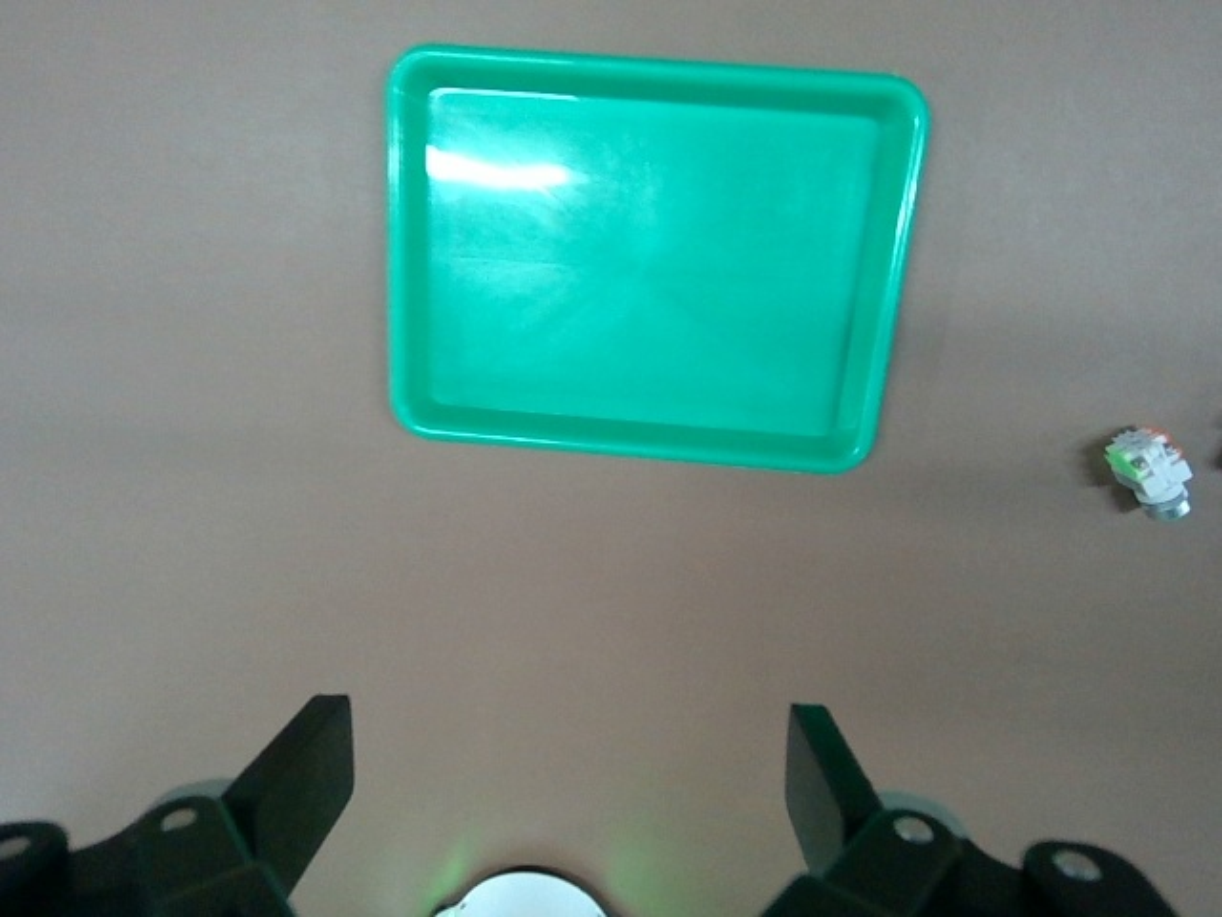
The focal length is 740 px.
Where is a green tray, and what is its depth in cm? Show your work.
Location: (650, 258)
Opposite edges: (387, 243), (904, 277)
Span in pixels = sqrt((904 - 387)^2 + (277 - 243)^2) = 518 px
True span: about 34.0 cm
Depth = focal length * true span / span in pixels = 740 * 34.0 / 518 = 48.6 cm
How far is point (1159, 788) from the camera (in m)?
0.608
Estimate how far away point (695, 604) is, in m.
0.580
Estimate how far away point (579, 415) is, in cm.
53.8
